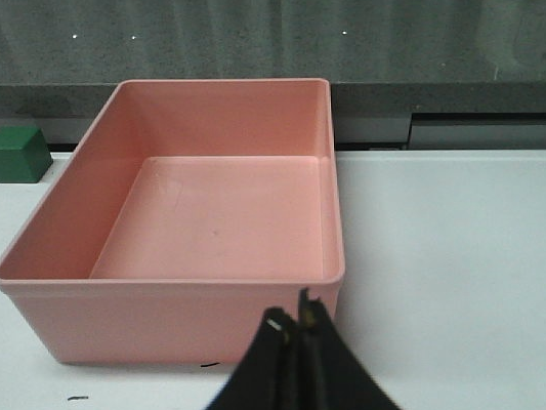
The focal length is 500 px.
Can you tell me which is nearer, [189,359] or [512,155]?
[189,359]

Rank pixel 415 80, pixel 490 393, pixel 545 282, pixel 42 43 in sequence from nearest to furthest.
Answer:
pixel 490 393, pixel 545 282, pixel 415 80, pixel 42 43

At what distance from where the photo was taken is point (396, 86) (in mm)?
587

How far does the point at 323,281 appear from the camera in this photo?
0.329 m

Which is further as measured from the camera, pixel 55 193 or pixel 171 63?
pixel 171 63

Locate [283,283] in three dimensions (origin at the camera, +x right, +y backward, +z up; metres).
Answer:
(0.007, -0.331, -0.052)

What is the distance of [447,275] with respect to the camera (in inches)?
18.47

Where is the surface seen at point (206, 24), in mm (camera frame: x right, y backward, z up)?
(-99, -761, 270)

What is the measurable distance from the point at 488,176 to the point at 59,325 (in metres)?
0.477

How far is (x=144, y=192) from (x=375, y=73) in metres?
0.307

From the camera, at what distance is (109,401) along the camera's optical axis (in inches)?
15.05

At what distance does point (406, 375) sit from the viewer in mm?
388

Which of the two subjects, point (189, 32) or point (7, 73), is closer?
point (7, 73)

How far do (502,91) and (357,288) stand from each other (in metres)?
0.305

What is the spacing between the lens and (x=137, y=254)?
50.2 centimetres

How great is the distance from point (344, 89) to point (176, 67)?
21.3cm

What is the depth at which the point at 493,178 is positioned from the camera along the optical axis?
586 millimetres

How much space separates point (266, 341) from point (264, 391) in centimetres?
1.6

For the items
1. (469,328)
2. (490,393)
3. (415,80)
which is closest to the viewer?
(490,393)

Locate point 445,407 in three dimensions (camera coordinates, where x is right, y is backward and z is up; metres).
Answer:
(0.125, -0.366, -0.147)

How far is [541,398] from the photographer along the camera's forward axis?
36.8 cm

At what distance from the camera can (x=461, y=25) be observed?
0.723 metres

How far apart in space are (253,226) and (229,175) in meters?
0.099
